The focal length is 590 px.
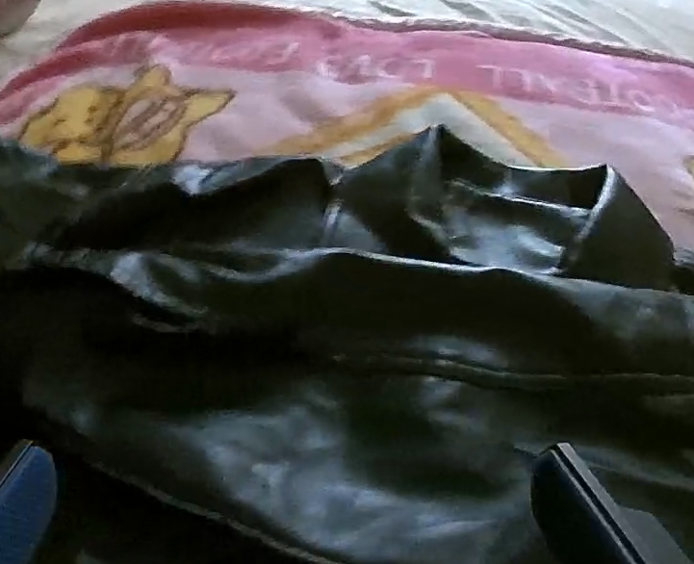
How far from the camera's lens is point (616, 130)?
17.62 inches

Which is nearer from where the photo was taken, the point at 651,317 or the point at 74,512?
the point at 74,512

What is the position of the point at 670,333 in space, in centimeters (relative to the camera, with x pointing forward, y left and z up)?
(23.1, -14.2, -2.2)

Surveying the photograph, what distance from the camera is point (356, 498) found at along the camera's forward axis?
0.641 ft

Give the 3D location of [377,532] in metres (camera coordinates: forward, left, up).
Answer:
(0.184, -0.011, -0.083)

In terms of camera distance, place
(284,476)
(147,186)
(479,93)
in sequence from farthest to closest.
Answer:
1. (479,93)
2. (147,186)
3. (284,476)

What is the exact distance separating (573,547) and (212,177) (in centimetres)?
28.5

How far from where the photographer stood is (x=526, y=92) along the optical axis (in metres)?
0.496

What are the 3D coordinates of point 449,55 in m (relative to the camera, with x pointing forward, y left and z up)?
(0.559, -0.107, 0.227)

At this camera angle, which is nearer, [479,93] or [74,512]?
[74,512]

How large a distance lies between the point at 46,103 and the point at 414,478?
50.4cm

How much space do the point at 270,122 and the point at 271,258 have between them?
220mm

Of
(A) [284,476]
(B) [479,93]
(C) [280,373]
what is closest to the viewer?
(A) [284,476]

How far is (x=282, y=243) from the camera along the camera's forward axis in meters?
0.319

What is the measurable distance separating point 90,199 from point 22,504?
0.821ft

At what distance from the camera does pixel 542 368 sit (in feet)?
0.759

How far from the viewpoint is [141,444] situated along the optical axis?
19.9 cm

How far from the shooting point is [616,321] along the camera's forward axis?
0.236 metres

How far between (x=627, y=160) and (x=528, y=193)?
0.375 feet

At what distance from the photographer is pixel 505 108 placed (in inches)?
18.59

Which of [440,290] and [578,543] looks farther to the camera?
[440,290]

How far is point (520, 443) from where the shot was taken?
0.687ft

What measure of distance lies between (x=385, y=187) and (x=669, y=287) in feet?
0.551
